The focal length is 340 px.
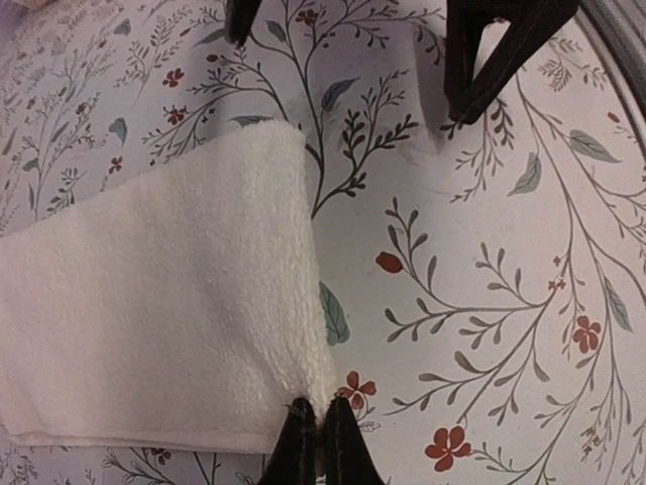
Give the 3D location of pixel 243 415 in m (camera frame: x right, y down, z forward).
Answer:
(-0.029, 0.067, 0.116)

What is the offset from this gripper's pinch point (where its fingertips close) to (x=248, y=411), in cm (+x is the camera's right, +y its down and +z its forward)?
(-2.7, 1.3, 2.2)

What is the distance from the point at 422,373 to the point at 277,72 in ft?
0.559

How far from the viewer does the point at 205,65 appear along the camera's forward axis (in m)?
0.194

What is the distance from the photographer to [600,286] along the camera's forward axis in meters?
0.118

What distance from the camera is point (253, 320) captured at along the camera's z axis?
11.7 cm

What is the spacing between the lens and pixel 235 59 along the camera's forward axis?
0.623 ft

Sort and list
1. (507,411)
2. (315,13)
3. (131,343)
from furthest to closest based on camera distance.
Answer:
(315,13) > (131,343) > (507,411)

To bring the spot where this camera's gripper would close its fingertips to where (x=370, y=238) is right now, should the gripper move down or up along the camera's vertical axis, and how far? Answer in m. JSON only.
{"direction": "up", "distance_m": 0.051}

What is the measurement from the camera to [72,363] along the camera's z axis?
137mm

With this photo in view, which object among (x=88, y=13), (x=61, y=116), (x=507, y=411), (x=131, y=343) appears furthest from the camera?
(x=88, y=13)

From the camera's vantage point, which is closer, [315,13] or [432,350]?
[432,350]

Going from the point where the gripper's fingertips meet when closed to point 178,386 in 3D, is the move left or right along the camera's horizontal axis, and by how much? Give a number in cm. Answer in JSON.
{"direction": "left", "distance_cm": 6.0}

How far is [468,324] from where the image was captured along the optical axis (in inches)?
5.01

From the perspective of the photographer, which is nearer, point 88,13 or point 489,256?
point 489,256

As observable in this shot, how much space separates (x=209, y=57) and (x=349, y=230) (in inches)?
5.94

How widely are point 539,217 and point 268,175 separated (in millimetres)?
119

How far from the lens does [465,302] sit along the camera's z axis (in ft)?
0.426

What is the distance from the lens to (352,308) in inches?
5.44

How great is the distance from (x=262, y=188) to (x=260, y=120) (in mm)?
61

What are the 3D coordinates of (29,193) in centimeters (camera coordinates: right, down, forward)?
(-22.8, -3.5, 20.3)

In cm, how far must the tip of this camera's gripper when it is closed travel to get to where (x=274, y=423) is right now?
2.8

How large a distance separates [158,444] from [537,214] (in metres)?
0.205

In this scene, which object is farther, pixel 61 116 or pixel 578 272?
pixel 61 116

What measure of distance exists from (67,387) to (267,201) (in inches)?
5.74

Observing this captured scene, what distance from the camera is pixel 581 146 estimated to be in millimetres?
136

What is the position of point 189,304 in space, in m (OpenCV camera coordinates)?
(-0.053, 0.027, 0.132)
